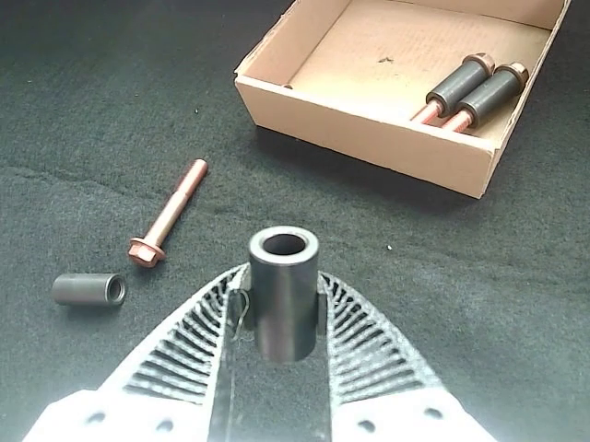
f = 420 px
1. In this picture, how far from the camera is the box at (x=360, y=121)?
It's 23 cm away.
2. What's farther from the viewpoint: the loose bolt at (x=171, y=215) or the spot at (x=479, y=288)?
Looks like the loose bolt at (x=171, y=215).
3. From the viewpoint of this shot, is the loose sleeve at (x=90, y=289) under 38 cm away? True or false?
True
